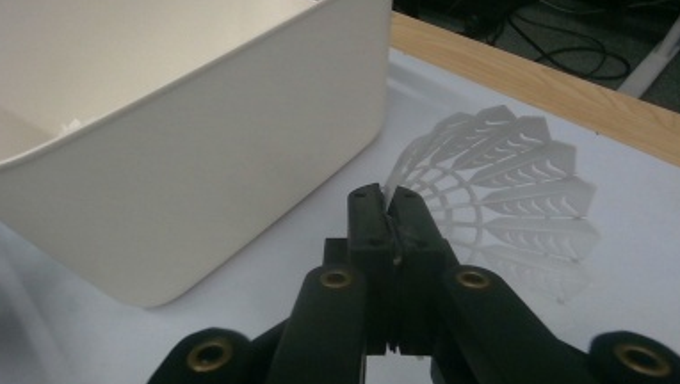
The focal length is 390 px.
From where this photo was taken, how far away is point (132, 125), in centimetres? 15.5 centimetres
Find the real distance, not the image one, between point (632, 59) and point (63, 223). Measure in centimetres. 174.7 centimetres
Determine whether point (632, 59) is positioned at a distance of less than 200 centimetres from the camera. Yep
Distance of point (132, 125) relative to point (296, 216), in centimetres? 15.2 centimetres
How far is point (296, 216) from where the picture was taken, in centimetres? 29.1 centimetres
